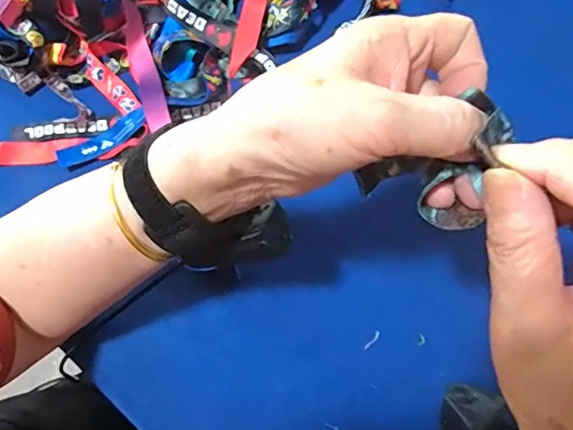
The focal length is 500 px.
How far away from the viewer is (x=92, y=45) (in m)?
0.439

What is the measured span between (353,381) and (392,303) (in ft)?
0.223

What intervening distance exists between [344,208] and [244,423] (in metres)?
0.187

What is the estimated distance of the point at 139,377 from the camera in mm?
390

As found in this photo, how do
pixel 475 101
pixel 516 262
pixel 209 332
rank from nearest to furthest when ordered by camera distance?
pixel 516 262 < pixel 475 101 < pixel 209 332

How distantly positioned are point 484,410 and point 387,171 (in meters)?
0.142

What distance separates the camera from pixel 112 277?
295 millimetres

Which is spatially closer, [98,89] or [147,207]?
[147,207]

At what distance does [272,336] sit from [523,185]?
247 mm

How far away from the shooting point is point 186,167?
23.4cm

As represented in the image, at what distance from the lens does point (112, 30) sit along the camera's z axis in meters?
0.441

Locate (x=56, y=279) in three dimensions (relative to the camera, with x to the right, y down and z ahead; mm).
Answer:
(-144, 40, 296)

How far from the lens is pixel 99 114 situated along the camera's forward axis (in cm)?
44.5

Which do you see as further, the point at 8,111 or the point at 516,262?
the point at 8,111

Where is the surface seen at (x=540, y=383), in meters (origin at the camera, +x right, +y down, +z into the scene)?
(0.095, 0.065, 0.212)

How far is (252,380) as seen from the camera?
1.312ft

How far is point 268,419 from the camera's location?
0.394m

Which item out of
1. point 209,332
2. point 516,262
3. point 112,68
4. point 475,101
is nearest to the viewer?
point 516,262

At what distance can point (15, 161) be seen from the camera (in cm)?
41.7

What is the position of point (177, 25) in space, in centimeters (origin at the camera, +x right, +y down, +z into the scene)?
(-9.9, -17.1, 44.3)

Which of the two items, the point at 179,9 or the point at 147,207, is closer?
the point at 147,207

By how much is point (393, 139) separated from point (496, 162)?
0.136 ft
